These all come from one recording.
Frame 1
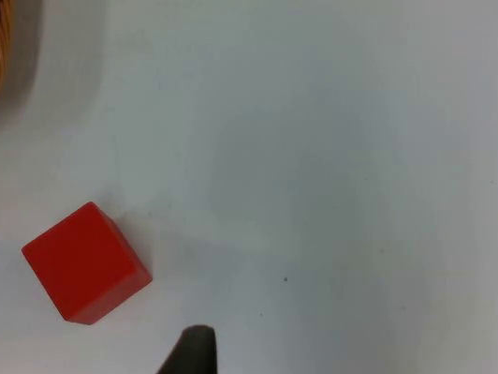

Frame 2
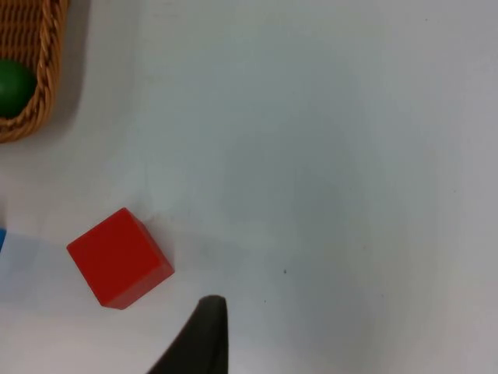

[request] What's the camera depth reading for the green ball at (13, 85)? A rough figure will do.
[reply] ~36 centimeters.
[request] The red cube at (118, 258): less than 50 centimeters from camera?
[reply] Yes.
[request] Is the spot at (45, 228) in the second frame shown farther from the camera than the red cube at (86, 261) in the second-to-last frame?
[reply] Yes.
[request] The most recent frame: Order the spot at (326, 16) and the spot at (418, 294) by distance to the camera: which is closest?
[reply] The spot at (418, 294).
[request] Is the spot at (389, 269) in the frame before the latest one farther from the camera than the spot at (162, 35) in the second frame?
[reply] No.
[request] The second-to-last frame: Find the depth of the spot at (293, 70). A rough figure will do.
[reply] ~41 centimeters.
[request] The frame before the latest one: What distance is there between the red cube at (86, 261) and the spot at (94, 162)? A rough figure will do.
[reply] ~9 centimeters.
